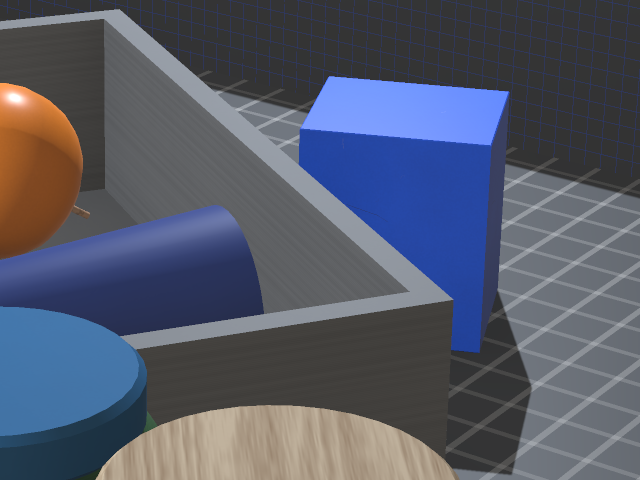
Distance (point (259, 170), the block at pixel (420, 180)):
0.057 metres
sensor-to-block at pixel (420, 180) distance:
0.869 metres
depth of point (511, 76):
1.214 metres
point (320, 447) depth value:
0.553 metres
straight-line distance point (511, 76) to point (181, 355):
0.526 metres
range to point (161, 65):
0.939 metres
